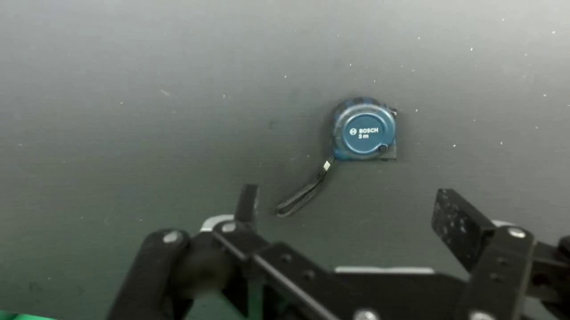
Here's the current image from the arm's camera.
Operator: What's the camera's distance to the point at column 384, row 199?
Robot: 367 millimeters
Operator: What's the range from the camera to the point at column 199, row 52?
Robot: 330 millimeters
Operator: Please determine whether the point at column 81, row 244 is closer to the camera than the point at column 549, row 23. Answer yes or no.
Robot: No
